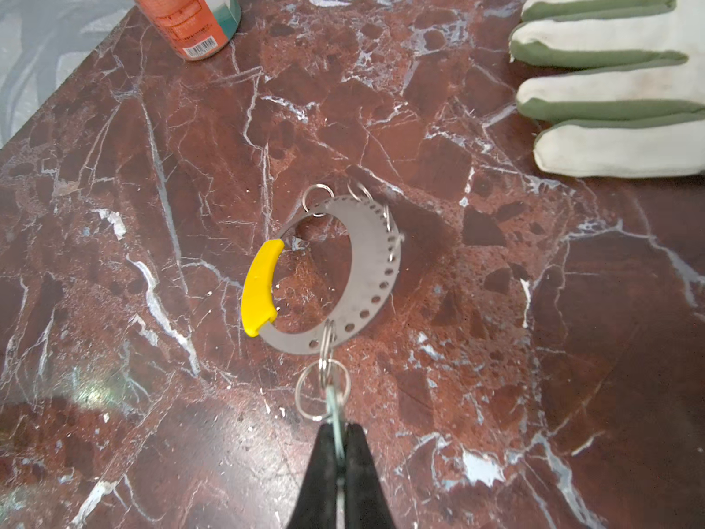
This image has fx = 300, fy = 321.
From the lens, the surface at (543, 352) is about 17 centimetres away.
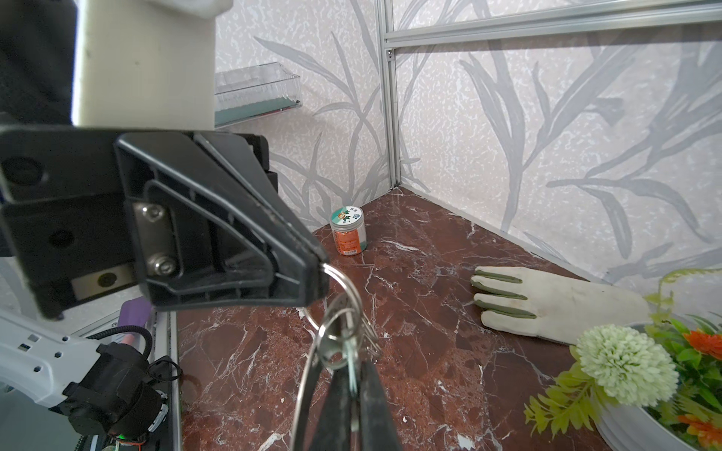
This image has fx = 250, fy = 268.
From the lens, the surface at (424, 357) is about 42 centimetres away.
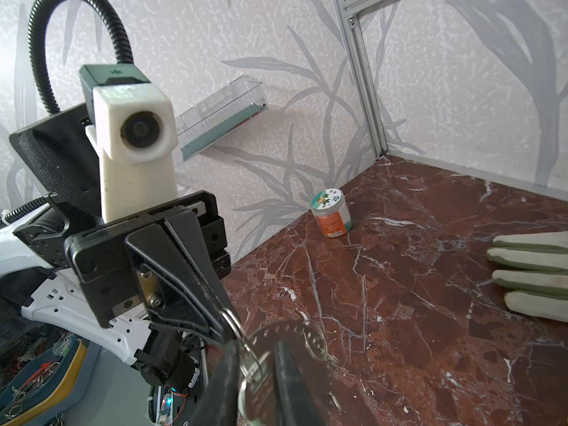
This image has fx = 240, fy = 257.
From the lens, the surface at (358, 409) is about 36 centimetres away.
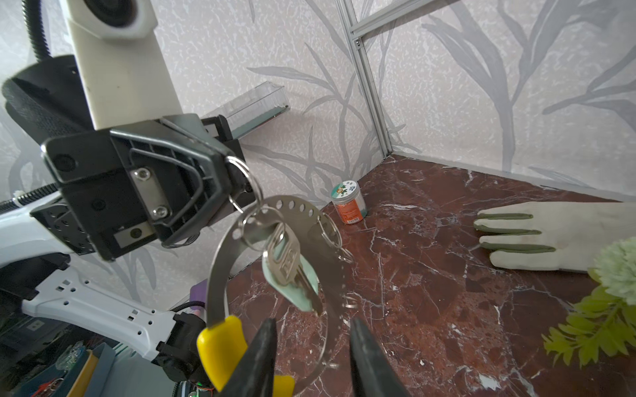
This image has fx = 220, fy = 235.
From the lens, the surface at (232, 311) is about 60 centimetres away.
